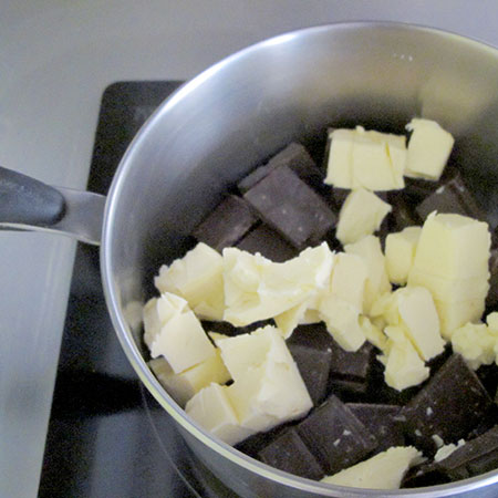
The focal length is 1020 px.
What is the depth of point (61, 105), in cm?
43.4
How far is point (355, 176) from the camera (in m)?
0.41
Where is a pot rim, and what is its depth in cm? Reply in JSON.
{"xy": [343, 490], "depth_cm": 29.2}
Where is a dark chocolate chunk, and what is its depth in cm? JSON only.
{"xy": [447, 405], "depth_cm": 36.4}
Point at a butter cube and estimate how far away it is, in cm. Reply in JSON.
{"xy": [379, 469], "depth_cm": 34.9}
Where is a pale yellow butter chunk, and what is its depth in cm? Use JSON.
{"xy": [272, 282], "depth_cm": 36.9}
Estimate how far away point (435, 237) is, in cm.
38.3
